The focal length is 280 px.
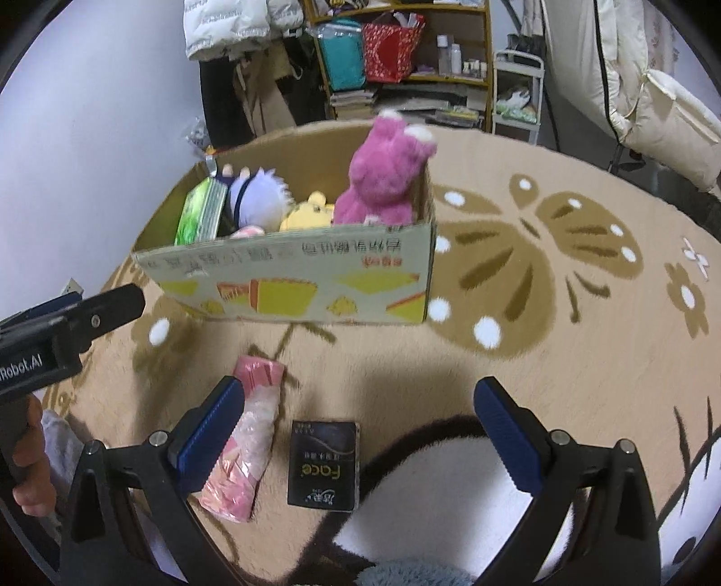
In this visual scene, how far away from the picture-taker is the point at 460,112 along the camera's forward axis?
0.899m

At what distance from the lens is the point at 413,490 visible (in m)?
0.158

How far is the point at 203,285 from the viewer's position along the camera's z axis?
0.203m

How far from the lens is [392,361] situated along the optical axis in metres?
0.216

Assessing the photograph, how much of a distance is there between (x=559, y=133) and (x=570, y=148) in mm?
106

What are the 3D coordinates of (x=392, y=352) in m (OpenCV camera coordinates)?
(0.027, 0.043, 0.220)

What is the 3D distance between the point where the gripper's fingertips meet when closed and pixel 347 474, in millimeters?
80

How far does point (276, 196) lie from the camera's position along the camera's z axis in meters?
0.249

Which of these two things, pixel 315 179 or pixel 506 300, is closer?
pixel 506 300

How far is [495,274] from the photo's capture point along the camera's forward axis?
0.796 ft

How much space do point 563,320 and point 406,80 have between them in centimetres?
111.7

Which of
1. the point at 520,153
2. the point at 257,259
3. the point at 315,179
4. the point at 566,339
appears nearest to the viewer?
the point at 257,259

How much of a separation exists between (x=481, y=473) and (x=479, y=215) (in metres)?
0.264

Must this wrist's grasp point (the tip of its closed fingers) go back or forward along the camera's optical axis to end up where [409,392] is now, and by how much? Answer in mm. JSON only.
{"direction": "forward", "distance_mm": 71}

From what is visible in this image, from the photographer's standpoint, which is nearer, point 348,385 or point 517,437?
point 517,437

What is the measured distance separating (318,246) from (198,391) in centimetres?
18.4

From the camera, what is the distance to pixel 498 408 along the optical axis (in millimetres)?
85

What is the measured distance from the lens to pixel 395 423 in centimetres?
18.8

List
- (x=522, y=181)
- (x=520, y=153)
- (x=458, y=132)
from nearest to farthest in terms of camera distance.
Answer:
(x=522, y=181) < (x=520, y=153) < (x=458, y=132)

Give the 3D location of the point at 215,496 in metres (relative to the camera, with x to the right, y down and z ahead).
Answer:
(-0.105, 0.143, 0.144)

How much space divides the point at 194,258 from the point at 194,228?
5.8cm

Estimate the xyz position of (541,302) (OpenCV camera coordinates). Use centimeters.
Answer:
(16.9, 0.3, 21.9)

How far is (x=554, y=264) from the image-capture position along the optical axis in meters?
0.237

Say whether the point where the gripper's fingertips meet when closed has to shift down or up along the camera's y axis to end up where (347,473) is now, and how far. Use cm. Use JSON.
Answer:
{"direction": "down", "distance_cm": 7.6}

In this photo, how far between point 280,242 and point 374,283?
6.6 cm

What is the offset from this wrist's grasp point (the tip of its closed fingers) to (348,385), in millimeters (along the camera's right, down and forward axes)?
(-10, 31, 81)

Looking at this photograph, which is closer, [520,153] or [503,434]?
[503,434]
